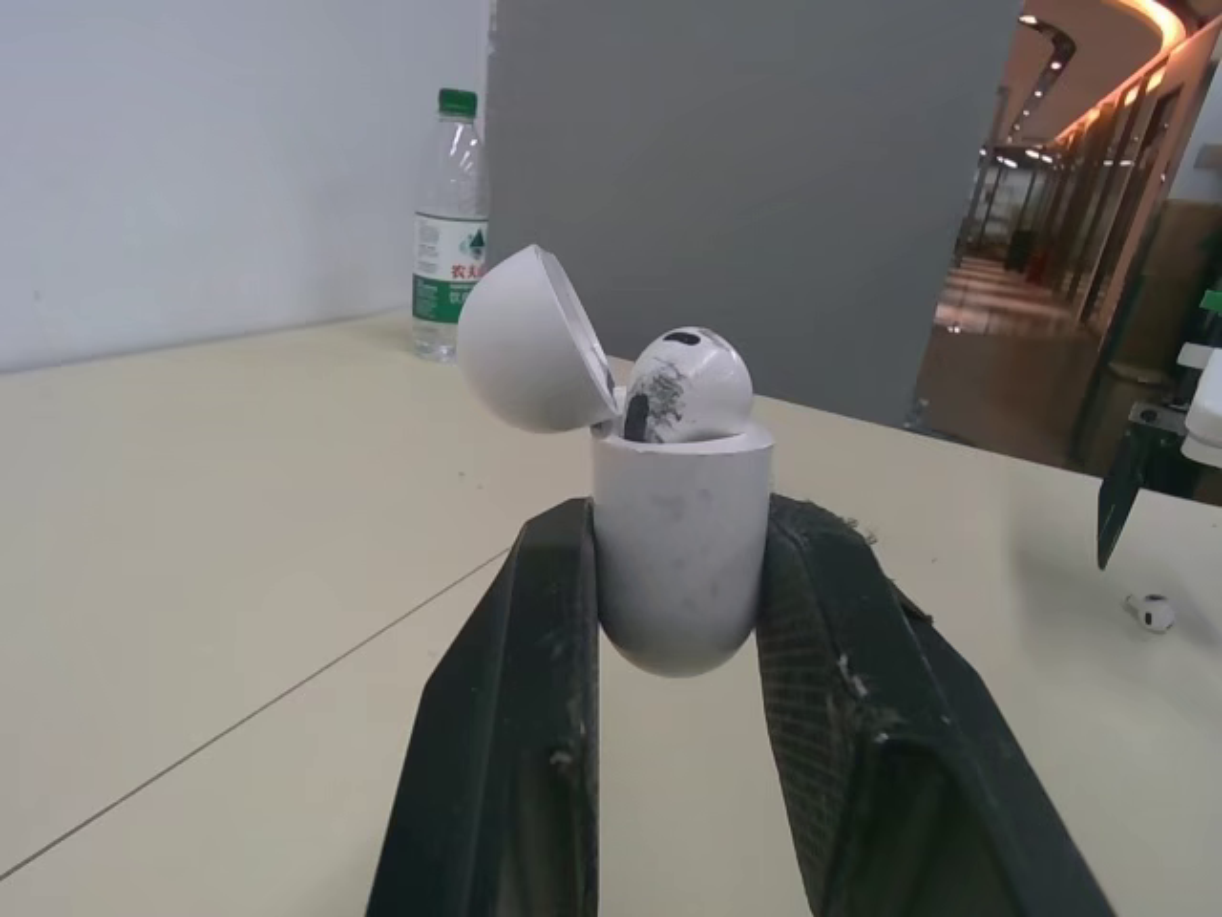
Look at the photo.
**Question:** Tell me how far into the scene the earbud at (690, 383) sits, measured from the camera. I need it in meters. No need to be exact.
**Answer:** 0.08

